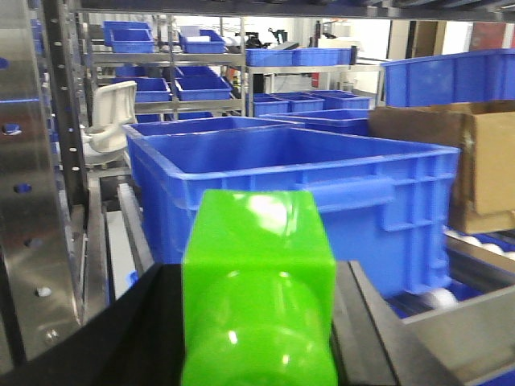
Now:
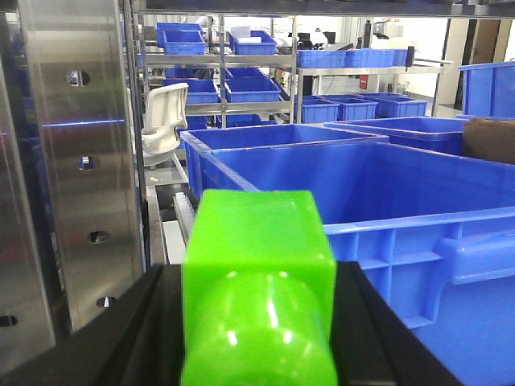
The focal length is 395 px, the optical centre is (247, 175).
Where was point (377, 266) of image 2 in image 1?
hidden
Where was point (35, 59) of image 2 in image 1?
out of view
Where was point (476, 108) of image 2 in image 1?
[395, 100]
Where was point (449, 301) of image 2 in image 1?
hidden
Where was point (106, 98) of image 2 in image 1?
[20, 77]
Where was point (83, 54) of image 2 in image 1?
[0, 44]
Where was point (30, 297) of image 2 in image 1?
out of view
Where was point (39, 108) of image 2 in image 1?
out of view
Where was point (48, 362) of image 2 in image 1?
on the gripper
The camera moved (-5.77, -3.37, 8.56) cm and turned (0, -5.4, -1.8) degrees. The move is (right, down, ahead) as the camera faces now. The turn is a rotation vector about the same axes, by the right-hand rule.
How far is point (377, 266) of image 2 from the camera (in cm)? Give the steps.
Same point in image 1: hidden, so can't triangulate
Estimated depth: about 26.8 cm
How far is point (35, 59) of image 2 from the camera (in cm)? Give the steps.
Same point in image 1: out of view, so can't triangulate
Estimated depth: about 20.8 cm
